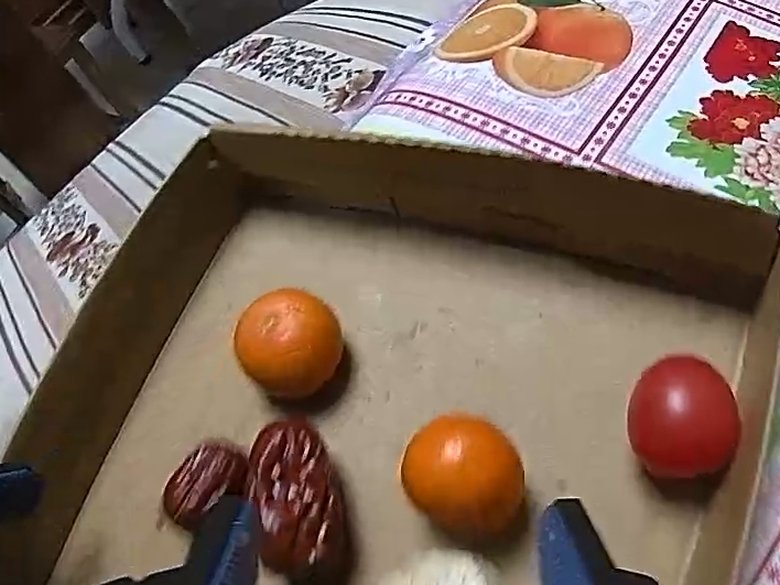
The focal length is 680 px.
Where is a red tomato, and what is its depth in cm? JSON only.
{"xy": [685, 423], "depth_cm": 15.7}
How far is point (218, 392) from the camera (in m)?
0.229
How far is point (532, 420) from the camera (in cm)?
19.3
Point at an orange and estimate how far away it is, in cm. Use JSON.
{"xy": [288, 338], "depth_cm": 20.0}
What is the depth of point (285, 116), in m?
0.600
